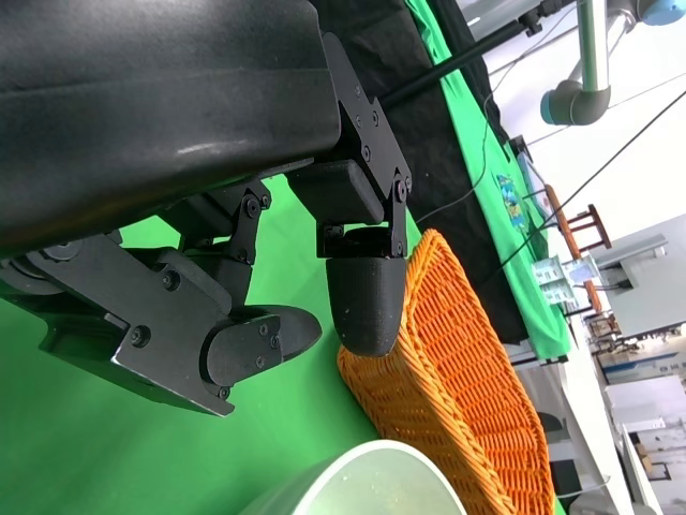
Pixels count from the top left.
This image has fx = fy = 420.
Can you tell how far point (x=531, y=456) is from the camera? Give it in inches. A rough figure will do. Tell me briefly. The camera sees point (x=531, y=456) at a depth of 18 in.
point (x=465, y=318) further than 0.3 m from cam yep
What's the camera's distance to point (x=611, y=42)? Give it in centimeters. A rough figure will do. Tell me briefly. The depth of point (x=611, y=42) is 131 cm.
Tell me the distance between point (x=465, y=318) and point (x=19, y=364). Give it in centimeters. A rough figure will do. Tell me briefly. The Euclidean distance from point (x=465, y=318) to point (x=19, y=364) measures 39 cm.
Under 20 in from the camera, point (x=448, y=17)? nope
